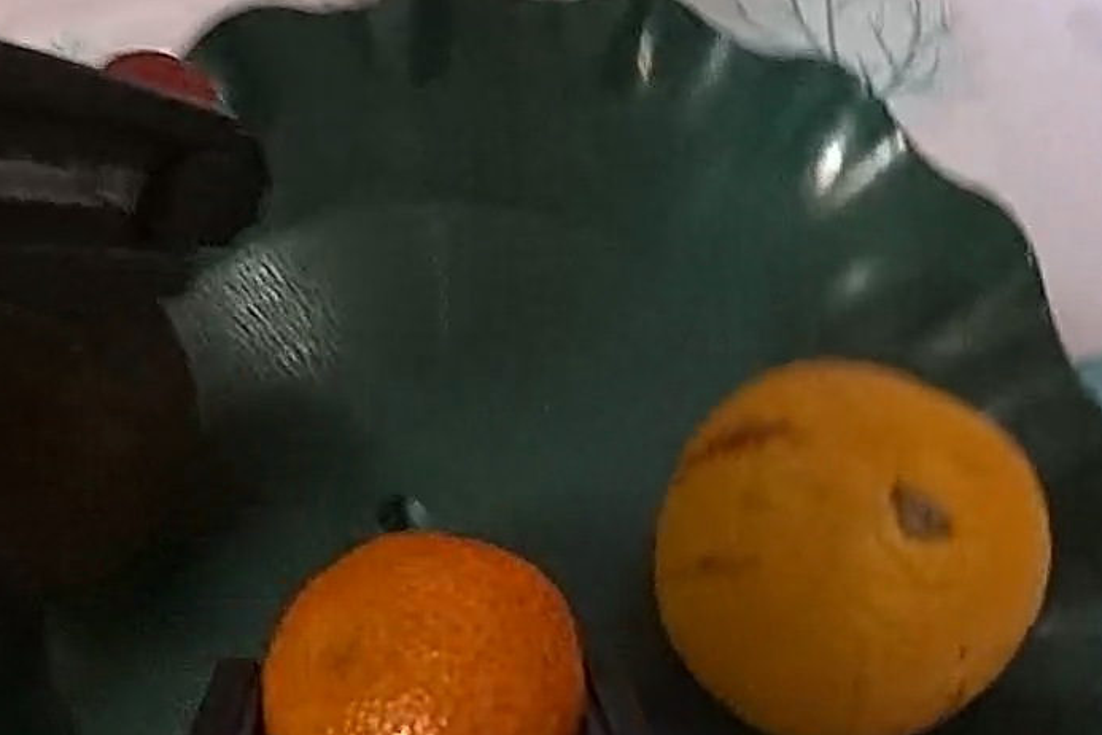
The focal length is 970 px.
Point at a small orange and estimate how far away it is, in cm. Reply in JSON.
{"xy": [426, 661], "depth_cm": 9.7}
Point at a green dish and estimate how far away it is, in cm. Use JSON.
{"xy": [541, 223], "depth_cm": 18.8}
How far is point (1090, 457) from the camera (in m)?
0.13
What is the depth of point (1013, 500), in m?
0.10
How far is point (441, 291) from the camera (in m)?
0.18
